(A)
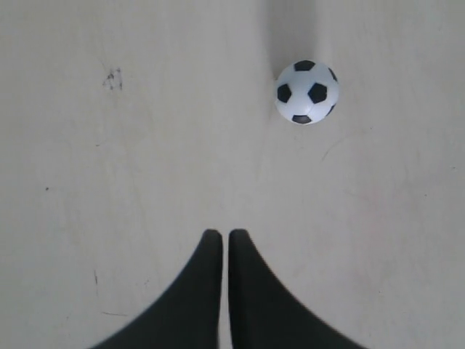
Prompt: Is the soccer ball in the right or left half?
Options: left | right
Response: right

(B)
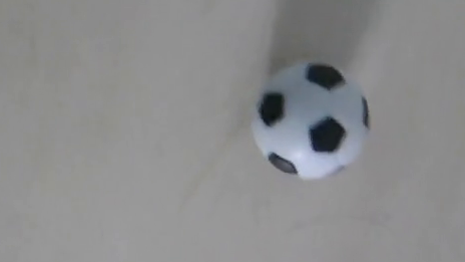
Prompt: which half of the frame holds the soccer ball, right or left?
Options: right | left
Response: right

